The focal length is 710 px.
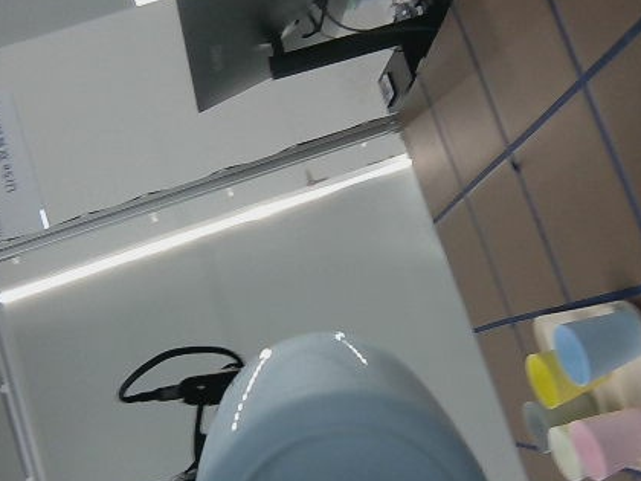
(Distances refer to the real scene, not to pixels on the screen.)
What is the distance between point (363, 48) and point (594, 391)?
700 mm

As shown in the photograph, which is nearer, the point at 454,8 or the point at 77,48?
the point at 454,8

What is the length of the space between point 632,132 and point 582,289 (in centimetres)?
27.6

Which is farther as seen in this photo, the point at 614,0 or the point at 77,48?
the point at 77,48

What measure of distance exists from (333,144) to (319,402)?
1.425 metres

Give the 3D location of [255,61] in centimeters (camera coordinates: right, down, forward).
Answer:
(-12.6, -34.4, 138.5)

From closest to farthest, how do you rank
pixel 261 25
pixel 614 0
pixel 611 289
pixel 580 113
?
pixel 614 0, pixel 580 113, pixel 611 289, pixel 261 25

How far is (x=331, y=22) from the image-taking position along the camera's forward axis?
1.365m

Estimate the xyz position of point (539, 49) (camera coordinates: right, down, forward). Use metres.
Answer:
(0.263, -0.229, 0.882)

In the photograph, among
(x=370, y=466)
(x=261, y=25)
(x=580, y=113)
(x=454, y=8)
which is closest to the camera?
(x=370, y=466)

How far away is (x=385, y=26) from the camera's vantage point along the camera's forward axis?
129.5 centimetres

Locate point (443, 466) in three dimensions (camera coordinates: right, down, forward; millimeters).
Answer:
(24, 45, 140)

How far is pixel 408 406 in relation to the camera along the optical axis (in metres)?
0.143

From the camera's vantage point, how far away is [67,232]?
148.3 cm

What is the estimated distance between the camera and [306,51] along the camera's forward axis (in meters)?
1.292

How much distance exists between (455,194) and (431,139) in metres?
0.119

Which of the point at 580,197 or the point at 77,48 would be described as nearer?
the point at 580,197

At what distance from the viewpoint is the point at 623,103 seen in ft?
2.470

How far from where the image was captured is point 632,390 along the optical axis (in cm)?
90.7

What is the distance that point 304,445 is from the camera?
0.138m

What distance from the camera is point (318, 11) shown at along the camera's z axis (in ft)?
4.370

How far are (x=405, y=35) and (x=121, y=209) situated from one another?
2.228ft

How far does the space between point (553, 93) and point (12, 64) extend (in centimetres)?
248.7
